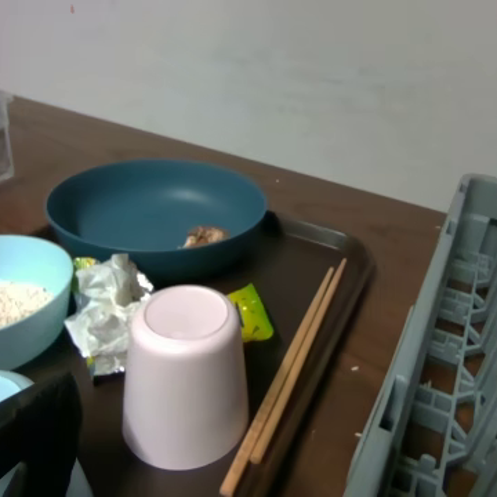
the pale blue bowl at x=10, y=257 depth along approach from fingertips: 0.229 metres
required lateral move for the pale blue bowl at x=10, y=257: left
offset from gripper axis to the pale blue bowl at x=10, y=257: left 0.232 metres, down 0.076 metres
